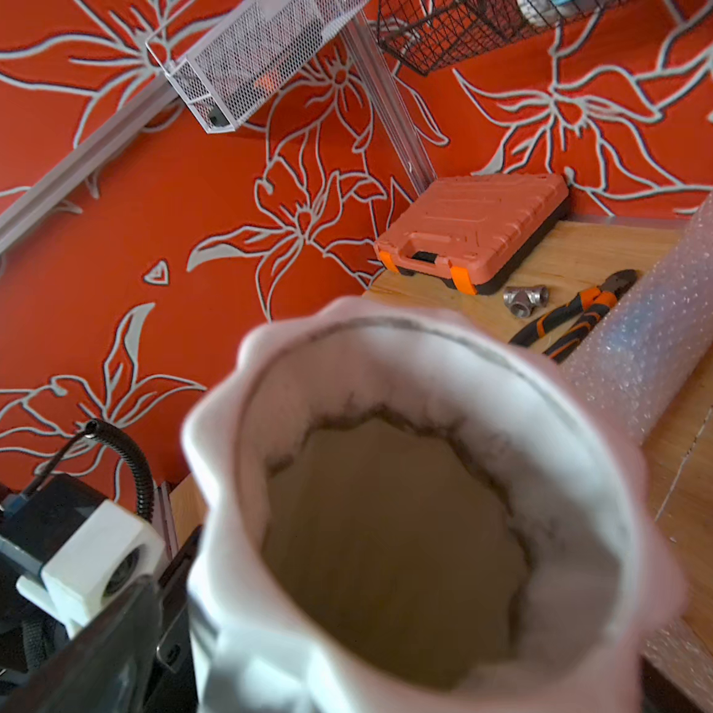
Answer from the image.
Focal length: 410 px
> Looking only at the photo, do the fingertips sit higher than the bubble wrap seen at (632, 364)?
no
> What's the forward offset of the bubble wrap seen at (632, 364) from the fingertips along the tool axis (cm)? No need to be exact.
24 centimeters
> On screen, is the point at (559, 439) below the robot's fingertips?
no
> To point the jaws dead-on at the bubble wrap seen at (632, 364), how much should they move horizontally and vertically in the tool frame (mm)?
right: 235 millimeters; down: 69 millimeters
